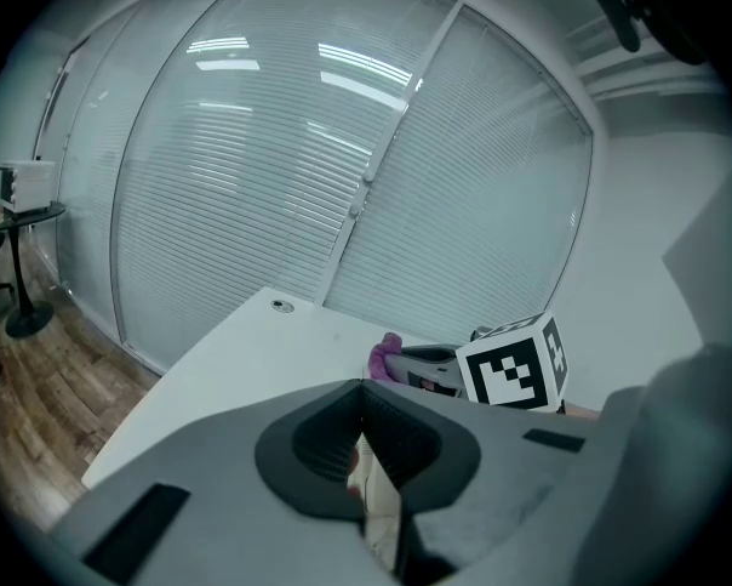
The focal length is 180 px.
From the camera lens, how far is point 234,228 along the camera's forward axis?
0.516 meters

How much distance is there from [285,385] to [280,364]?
49mm

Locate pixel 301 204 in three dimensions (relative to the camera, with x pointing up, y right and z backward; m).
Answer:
(0.276, -0.202, -0.520)

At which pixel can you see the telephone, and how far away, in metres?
(379,359), 0.253 metres

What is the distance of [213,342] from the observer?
0.276m

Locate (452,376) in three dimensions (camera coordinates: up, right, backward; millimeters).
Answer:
(-85, 88, -166)

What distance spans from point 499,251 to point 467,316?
30.3 cm

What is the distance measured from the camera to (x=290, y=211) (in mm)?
523

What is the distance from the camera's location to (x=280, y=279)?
1.930ft

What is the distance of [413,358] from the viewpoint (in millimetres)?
221

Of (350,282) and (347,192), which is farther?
(350,282)

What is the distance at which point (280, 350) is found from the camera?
1.140ft

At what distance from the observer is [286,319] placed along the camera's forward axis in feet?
1.505

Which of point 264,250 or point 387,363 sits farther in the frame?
point 264,250

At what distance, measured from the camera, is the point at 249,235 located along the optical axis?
0.530 metres

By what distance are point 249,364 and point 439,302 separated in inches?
25.45

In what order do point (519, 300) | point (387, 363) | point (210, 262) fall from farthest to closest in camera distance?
point (519, 300)
point (210, 262)
point (387, 363)

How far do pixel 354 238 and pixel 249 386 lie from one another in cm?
49.1
